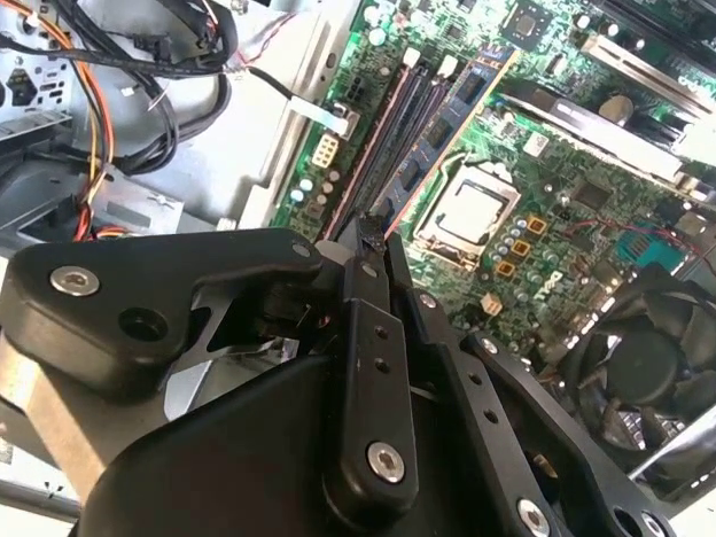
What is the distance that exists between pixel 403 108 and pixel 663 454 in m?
0.227

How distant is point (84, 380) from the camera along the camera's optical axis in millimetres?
65

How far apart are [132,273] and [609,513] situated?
9.0 cm

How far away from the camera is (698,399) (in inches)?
8.27

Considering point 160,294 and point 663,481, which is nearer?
point 160,294

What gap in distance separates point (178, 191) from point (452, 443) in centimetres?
29.7

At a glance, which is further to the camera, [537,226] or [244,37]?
[537,226]

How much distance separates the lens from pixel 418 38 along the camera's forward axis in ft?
0.849

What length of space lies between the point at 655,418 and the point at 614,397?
0.094 ft

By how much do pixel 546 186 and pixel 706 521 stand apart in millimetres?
196

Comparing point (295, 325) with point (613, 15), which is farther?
point (613, 15)

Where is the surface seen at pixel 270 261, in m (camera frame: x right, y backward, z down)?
(-0.019, -0.100, -0.002)

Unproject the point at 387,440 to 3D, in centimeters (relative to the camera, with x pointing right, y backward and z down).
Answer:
(0.4, -6.7, 2.5)

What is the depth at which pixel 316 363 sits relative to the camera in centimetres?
8.6

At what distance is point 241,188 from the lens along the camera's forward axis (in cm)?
32.2

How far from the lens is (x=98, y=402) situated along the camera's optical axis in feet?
0.214

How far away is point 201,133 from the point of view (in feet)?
1.002

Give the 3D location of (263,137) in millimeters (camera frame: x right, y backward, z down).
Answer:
(-64, -304, -88)

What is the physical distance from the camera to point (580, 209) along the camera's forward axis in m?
0.306

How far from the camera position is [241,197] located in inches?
12.78

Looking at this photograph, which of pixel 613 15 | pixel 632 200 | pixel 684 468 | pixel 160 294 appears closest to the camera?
pixel 160 294

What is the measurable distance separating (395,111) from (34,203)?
21.3 cm

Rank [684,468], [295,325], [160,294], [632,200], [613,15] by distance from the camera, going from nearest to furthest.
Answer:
1. [160,294]
2. [295,325]
3. [684,468]
4. [613,15]
5. [632,200]
